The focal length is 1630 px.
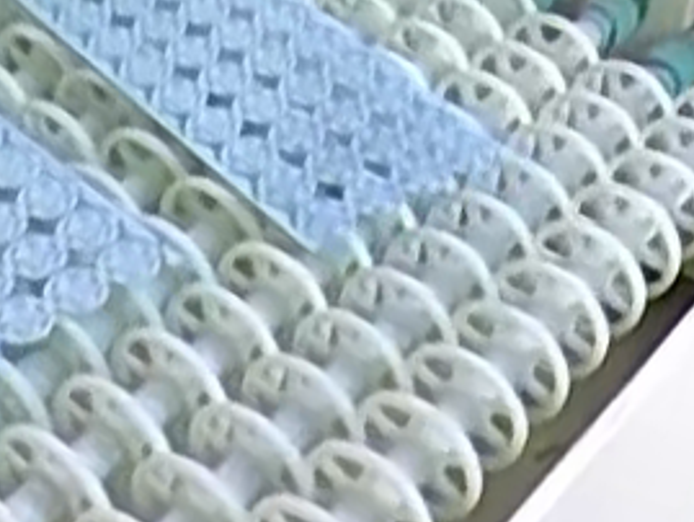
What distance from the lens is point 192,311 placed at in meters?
0.490

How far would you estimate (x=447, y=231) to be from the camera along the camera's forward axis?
20.65 inches

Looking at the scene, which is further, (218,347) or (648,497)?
(648,497)

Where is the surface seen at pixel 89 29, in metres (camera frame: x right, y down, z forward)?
(-0.092, -0.083, 0.588)

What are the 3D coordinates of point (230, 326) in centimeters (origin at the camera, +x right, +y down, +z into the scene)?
(-3.4, 1.9, 48.3)

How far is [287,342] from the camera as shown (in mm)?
504

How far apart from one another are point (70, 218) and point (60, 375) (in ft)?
0.181

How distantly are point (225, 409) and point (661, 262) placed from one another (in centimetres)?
16.4

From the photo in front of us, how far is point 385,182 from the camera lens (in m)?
0.519

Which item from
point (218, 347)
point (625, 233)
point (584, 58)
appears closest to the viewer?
point (218, 347)

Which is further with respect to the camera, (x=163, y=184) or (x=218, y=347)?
(x=163, y=184)

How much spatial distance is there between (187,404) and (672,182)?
0.186 m

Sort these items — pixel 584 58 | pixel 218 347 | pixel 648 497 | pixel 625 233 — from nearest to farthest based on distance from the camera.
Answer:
pixel 218 347
pixel 625 233
pixel 584 58
pixel 648 497

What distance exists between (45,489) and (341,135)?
0.164 m

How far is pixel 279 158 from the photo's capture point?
1.739 feet

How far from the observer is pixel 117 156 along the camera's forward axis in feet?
1.812

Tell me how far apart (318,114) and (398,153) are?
34 millimetres

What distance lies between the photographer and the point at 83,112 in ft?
1.885

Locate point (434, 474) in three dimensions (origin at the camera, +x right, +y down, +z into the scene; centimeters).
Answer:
(2.5, 6.0, 45.8)

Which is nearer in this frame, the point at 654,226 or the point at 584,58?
the point at 654,226

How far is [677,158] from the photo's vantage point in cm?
54.4

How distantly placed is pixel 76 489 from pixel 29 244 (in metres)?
0.090

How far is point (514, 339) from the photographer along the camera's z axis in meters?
0.485
